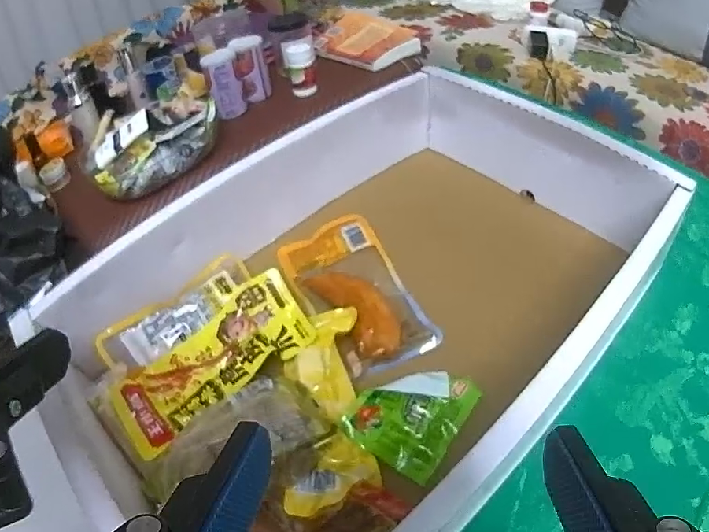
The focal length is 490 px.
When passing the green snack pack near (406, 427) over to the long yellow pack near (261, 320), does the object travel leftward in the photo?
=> Yes.
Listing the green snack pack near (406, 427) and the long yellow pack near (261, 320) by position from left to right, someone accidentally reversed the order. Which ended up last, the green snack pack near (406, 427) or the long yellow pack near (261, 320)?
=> The long yellow pack.
